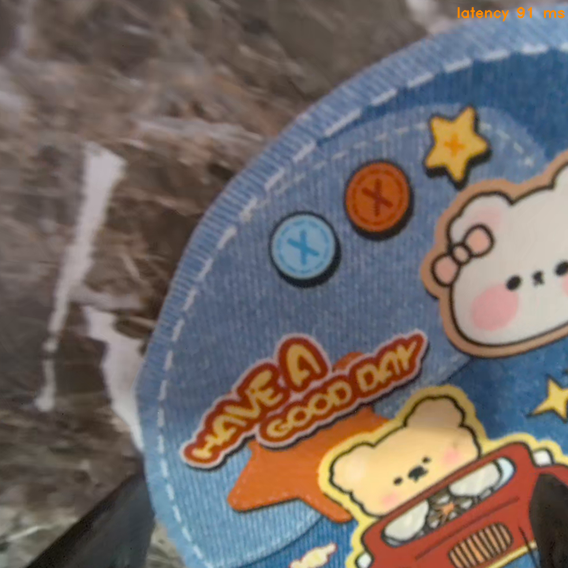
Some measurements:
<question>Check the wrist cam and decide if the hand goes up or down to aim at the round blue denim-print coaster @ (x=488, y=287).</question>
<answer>Up</answer>
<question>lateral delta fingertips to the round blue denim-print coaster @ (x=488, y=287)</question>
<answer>0.031 m right</answer>
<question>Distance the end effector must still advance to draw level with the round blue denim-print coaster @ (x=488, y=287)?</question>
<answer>Approximately 0.011 m</answer>
